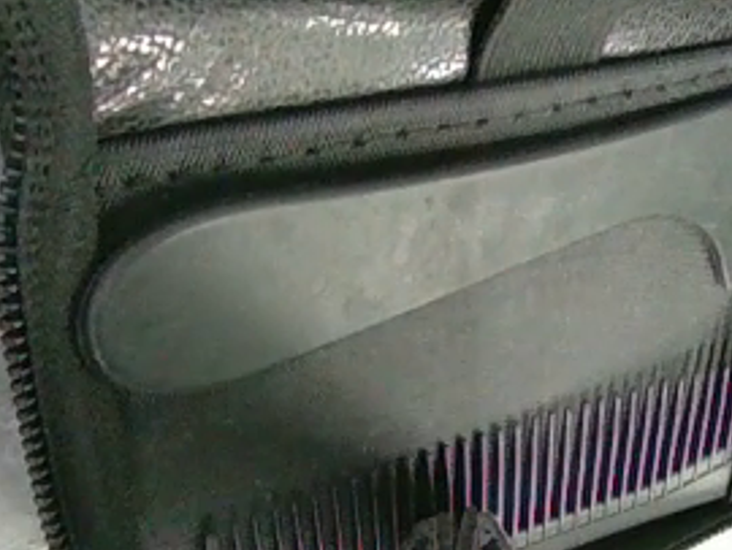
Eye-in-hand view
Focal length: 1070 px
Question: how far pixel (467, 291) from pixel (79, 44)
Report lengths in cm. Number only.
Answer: 5.6

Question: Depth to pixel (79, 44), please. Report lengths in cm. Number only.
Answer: 9.4

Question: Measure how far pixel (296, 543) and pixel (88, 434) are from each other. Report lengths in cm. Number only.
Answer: 3.8

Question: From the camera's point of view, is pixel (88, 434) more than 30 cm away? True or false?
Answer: false

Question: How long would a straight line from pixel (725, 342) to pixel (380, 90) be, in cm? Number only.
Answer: 7.6

